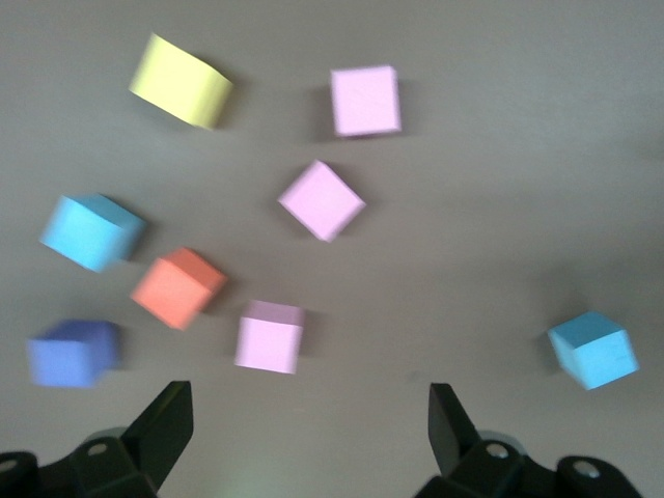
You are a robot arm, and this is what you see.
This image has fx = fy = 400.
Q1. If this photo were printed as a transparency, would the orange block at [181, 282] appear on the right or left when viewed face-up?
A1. Left

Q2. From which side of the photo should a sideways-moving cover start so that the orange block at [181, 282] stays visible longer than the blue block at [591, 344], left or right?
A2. Right

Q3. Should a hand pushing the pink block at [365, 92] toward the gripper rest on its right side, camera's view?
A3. Yes

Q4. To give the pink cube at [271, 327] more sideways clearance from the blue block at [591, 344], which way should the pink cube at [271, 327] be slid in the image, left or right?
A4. Left

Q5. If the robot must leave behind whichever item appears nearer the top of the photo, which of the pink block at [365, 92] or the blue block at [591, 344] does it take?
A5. The blue block

